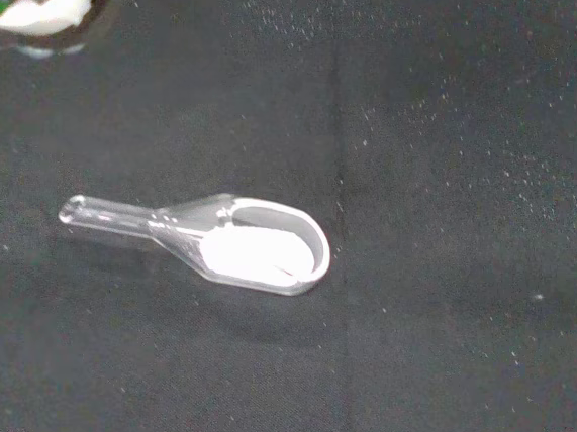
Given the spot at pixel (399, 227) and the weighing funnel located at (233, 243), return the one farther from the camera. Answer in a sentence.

It would be the spot at pixel (399, 227).

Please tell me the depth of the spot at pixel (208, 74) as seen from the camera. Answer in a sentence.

It's 324 millimetres away.

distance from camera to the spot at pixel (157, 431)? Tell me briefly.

213 millimetres from the camera.

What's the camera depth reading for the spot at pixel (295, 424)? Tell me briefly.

225 millimetres, roughly.

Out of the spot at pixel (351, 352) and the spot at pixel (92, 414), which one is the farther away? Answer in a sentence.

The spot at pixel (351, 352) is deeper.

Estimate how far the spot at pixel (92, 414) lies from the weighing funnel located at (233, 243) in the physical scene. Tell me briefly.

Estimated: 82 millimetres.

